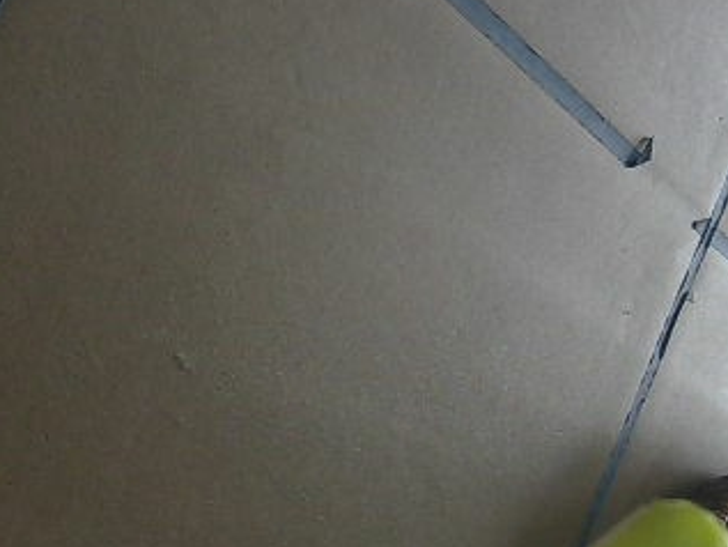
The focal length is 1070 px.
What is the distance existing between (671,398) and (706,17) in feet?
0.679

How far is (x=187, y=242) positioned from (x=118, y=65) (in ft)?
0.199

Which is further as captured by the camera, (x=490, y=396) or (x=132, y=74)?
(x=490, y=396)

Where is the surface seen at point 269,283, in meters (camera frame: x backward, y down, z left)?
(-0.373, 0.004, 0.032)

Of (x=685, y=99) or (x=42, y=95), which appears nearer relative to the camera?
(x=42, y=95)

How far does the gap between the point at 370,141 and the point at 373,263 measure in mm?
47

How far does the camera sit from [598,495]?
55.4 cm

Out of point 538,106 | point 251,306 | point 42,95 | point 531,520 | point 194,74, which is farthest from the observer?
point 531,520

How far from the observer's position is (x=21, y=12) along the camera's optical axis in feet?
0.962

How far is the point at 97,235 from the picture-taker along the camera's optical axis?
324mm

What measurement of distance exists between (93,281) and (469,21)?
17.7 centimetres

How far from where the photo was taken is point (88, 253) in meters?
0.324

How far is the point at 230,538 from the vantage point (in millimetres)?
388

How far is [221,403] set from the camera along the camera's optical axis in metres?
0.371

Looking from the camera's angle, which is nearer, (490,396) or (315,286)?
(315,286)

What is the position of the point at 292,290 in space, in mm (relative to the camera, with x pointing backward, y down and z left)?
(-380, 6, 25)

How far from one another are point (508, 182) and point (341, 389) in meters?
0.114

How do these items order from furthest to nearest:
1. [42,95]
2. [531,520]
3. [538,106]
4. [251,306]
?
[531,520]
[538,106]
[251,306]
[42,95]

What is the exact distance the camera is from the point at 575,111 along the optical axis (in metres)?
0.467

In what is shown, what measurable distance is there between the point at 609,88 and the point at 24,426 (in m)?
0.293

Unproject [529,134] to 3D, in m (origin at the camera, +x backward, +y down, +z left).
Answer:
(-0.448, -0.059, -0.070)

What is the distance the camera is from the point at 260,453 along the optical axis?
0.388 meters

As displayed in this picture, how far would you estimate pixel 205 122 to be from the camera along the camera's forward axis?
340mm
